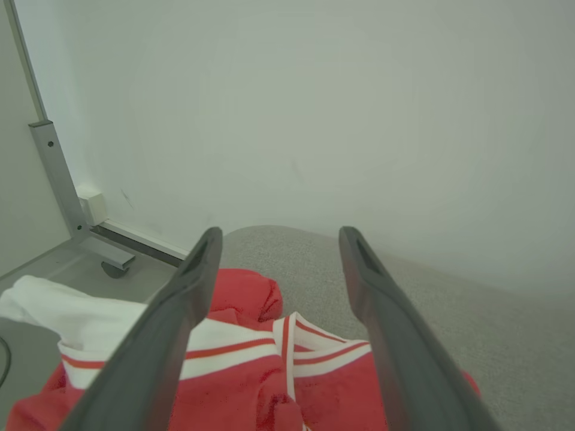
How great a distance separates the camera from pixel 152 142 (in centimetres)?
60.8

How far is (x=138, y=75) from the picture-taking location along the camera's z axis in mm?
565

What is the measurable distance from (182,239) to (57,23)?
0.533 metres

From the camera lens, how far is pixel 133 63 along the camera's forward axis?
55.8 centimetres

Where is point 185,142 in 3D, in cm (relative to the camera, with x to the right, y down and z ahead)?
(-20.3, -14.4, 57.7)

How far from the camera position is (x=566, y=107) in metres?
0.353

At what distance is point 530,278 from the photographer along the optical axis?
1.409ft

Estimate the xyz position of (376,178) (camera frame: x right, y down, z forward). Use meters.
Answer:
(0.140, -0.058, 0.466)

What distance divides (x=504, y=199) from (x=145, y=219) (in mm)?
712

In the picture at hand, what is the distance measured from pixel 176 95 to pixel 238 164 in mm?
175

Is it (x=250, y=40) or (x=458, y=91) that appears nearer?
(x=458, y=91)

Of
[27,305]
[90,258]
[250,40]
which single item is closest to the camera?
[27,305]

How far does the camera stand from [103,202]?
73.7 cm

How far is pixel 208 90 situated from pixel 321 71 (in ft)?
0.678

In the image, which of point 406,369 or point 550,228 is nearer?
point 406,369

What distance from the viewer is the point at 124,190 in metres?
0.691

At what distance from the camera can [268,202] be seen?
0.553m

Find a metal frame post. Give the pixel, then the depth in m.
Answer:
[55,173], 0.643 m

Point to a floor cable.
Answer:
(9, 356)
